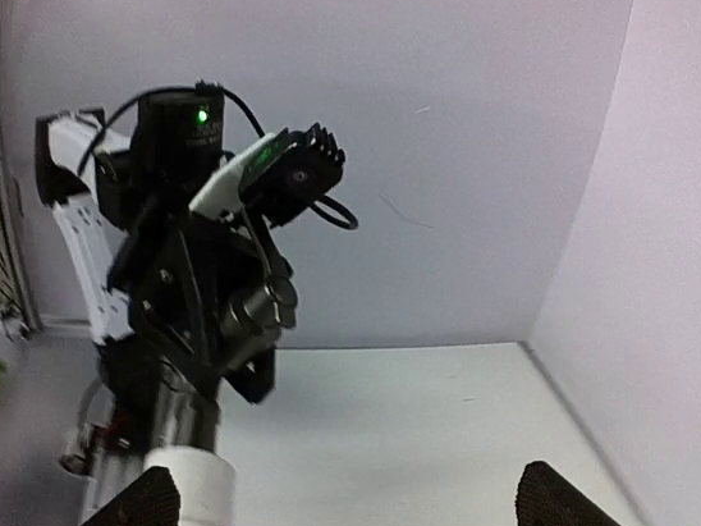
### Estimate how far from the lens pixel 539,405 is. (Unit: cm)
~75.9 cm

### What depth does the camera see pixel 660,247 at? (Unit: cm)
~61.8 cm

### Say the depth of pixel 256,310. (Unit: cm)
~18.4 cm

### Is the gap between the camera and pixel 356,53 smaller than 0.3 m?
No

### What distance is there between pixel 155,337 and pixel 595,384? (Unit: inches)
~31.4 in

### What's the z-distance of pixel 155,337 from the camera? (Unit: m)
~0.200 m

